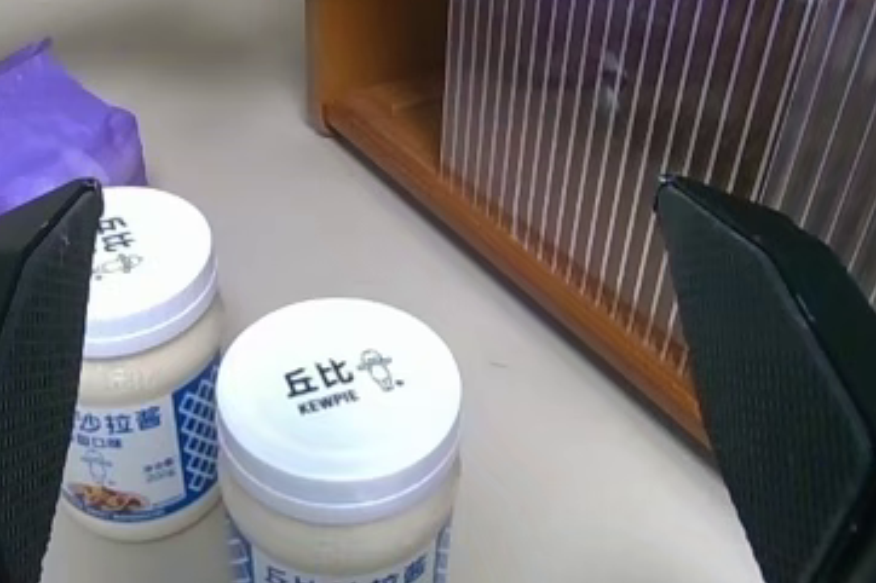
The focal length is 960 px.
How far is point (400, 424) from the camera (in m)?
0.204
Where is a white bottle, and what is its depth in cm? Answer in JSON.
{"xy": [339, 393], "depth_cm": 21.1}
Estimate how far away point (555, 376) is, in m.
0.329
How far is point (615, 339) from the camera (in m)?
0.314
